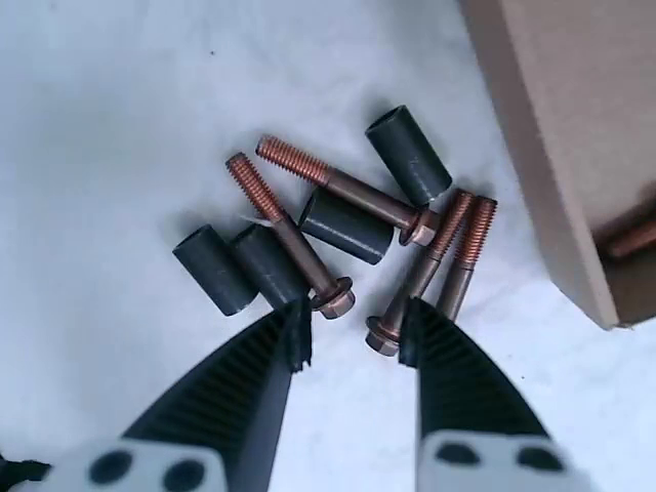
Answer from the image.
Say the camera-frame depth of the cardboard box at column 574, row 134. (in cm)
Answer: 18.6 cm
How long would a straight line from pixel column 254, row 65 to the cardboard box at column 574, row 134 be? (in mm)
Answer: 128 mm
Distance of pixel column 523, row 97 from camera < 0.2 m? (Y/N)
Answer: Y
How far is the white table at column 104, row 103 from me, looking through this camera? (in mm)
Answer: 170 mm
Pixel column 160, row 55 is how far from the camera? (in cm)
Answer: 16.6 cm
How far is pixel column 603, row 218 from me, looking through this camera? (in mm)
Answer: 198 mm
